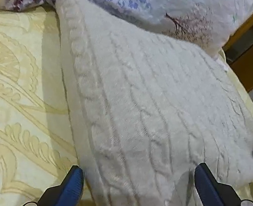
**Compute the depth of the knit near (147, 114) in camera coordinates. In millimetres, please.**
133

**From this vantage point, how far off is pixel (25, 77) (millimetres)?**
157

**I'd like to know the distance between the knit near (147, 114) and pixel (63, 113). In millimetres, please.**
73

**Is pixel (248, 191) in excess of 130 millimetres from the lens? (Y/N)**
Y.

**What distance is pixel (172, 18) from the camera at (millimetres)?**
282

**What distance is pixel (78, 51) from the camera at (millimetres)?**
157

**Give me the difference in range between pixel (188, 156) and pixel (2, 203), the first being farther. In millimetres, please.**
39

